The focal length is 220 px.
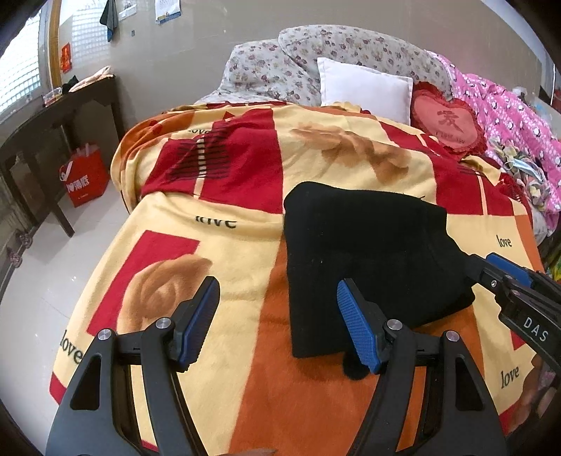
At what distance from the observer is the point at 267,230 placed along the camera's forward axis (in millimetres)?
252

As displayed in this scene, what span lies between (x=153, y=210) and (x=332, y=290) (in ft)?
0.876

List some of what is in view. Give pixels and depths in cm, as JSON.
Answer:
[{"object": "folded black pants", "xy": [367, 259], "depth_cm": 17.3}, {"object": "blanket", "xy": [245, 245], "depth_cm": 23.9}]

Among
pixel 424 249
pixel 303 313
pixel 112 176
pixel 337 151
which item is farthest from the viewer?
pixel 112 176

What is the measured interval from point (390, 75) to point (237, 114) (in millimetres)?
680

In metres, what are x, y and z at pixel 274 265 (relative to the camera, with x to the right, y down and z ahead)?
(-0.004, 0.037, 0.224)

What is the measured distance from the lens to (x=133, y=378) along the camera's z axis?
0.128 m

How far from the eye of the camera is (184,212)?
0.893 feet

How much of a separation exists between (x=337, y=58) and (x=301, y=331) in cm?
97.3

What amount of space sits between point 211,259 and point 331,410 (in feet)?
0.625

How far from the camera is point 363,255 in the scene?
0.176 m

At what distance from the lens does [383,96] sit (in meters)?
0.628

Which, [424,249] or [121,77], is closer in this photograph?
[424,249]

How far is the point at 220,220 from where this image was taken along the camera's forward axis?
243mm

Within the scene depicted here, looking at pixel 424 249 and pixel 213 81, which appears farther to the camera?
pixel 213 81

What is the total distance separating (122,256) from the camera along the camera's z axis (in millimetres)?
221

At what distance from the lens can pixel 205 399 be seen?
129mm

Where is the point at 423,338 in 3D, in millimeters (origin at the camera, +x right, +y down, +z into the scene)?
(60, 45, 66)
